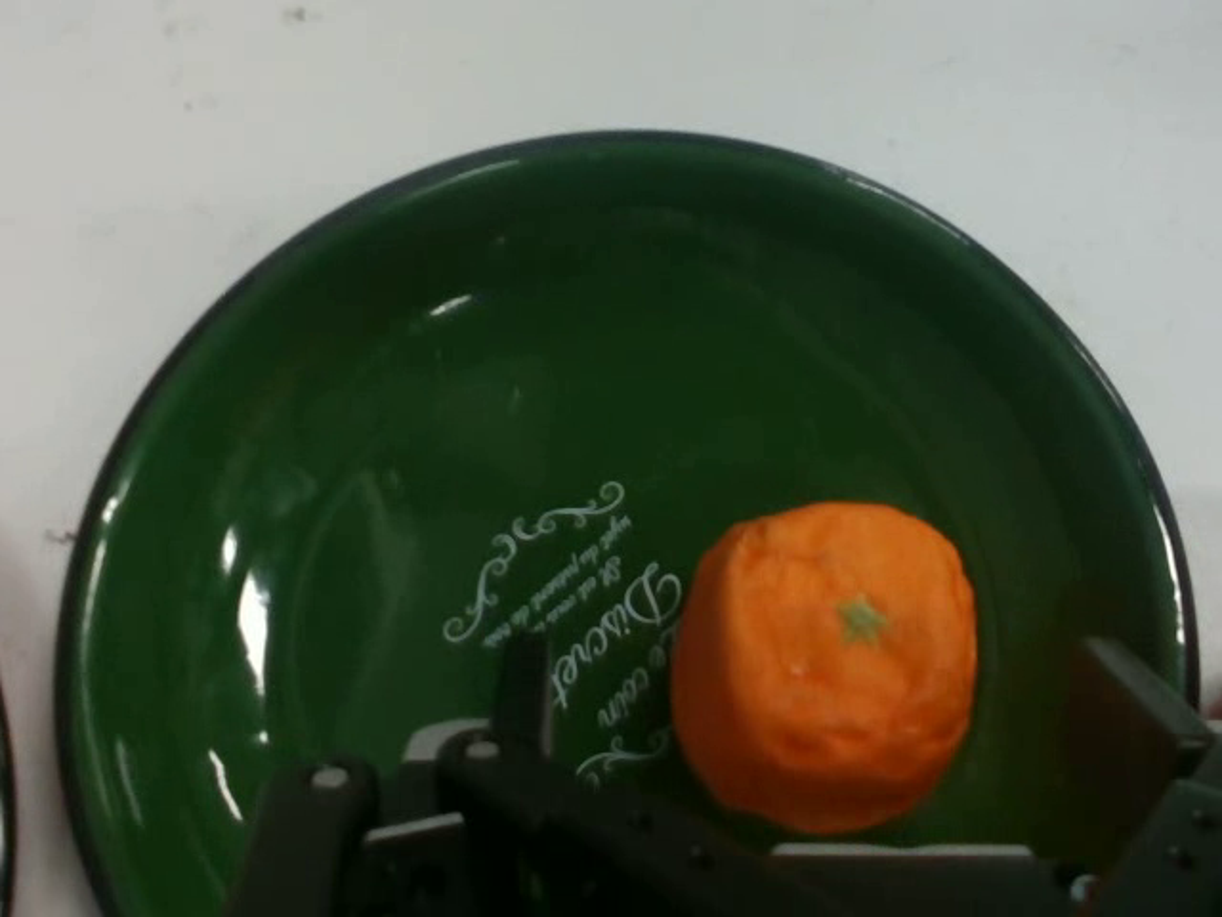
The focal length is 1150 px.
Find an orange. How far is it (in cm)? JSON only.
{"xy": [825, 661], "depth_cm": 20.4}
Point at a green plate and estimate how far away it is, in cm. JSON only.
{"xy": [382, 383], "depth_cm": 27.4}
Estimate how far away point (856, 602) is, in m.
0.208
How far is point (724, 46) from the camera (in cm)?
32.1
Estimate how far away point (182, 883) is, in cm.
21.8
